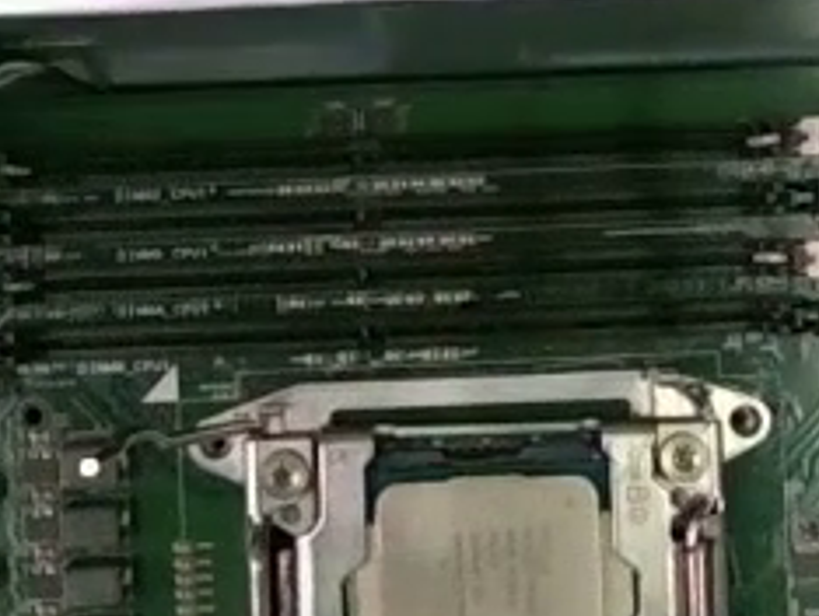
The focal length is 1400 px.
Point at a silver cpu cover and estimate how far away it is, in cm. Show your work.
Location: (544, 502)
Edges: (253, 591), (725, 570)
Apparent span = sqrt((725 - 253)^2 + (591 - 570)^2) = 472 px
Real span: about 8.2 cm
Distance = focal length * real span / apparent span = 1400 * 8.2 / 472 = 24.3 cm
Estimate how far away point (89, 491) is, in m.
0.24
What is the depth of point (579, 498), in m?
0.24
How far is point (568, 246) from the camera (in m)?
0.25
